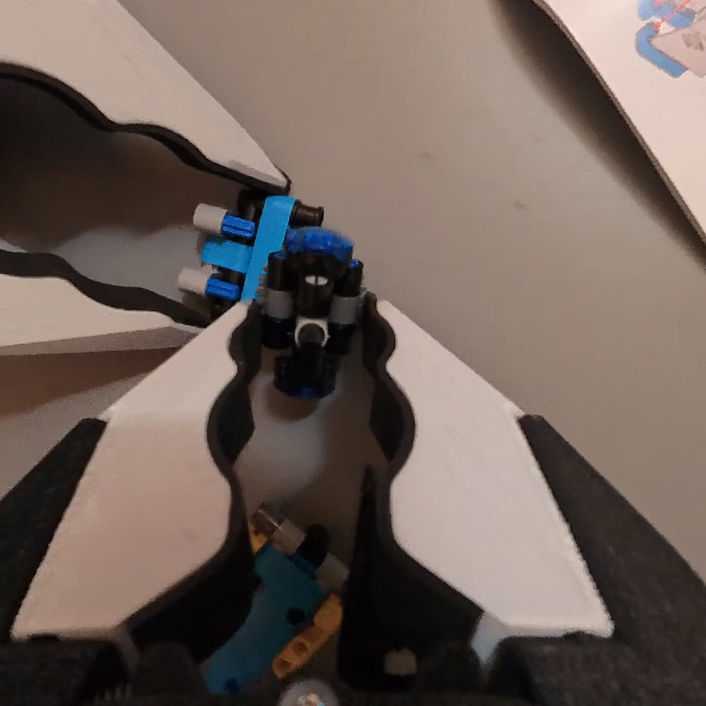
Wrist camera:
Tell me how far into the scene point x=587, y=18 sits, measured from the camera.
133 mm.
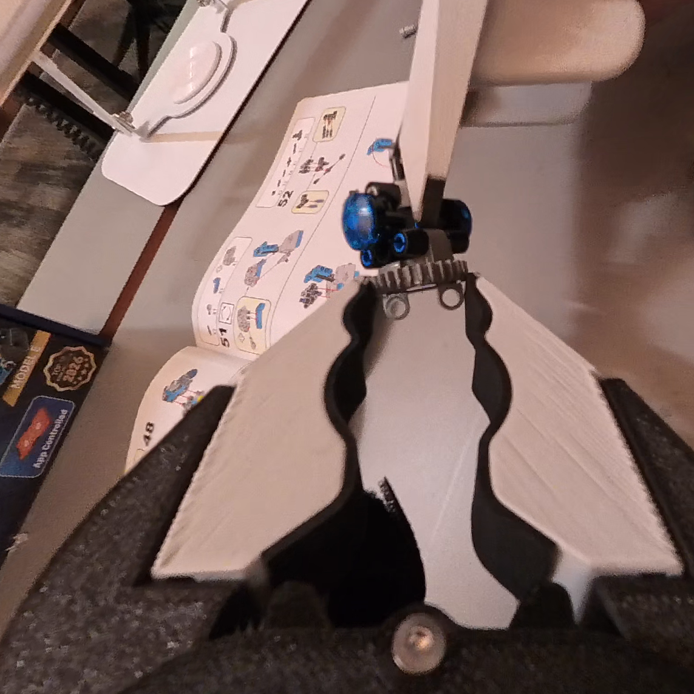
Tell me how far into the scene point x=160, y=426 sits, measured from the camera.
282 mm.
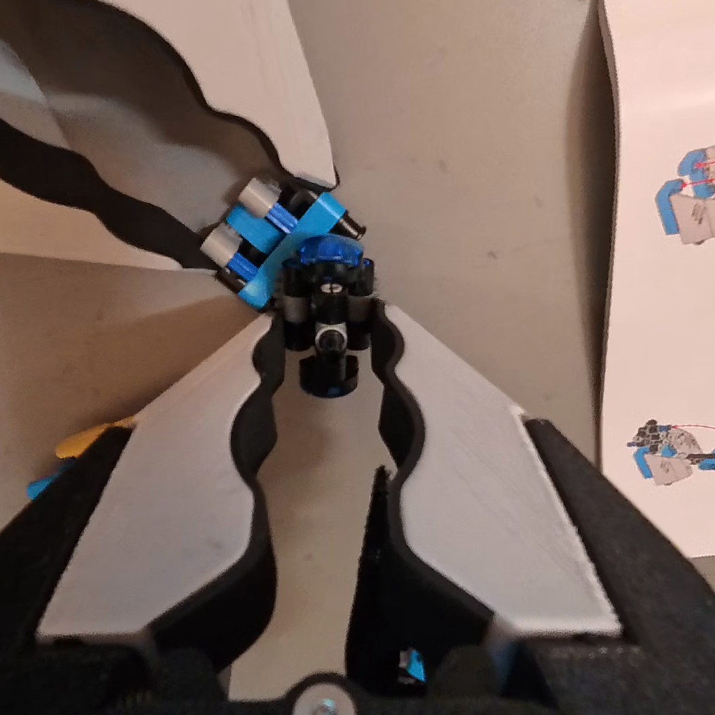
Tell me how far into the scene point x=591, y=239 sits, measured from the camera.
156 mm.
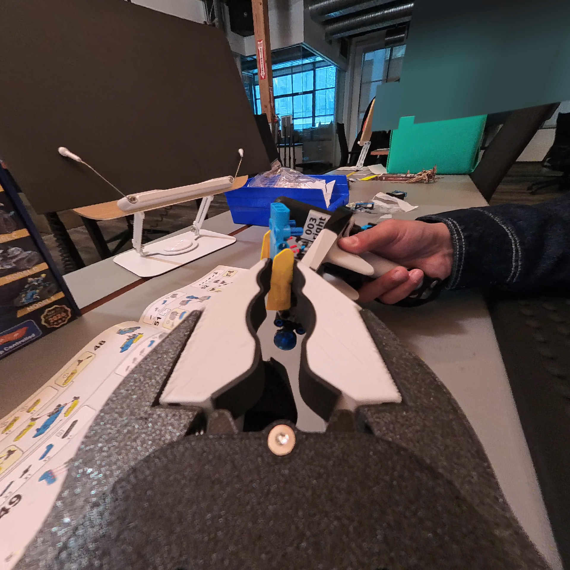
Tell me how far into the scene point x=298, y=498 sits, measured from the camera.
43 mm.
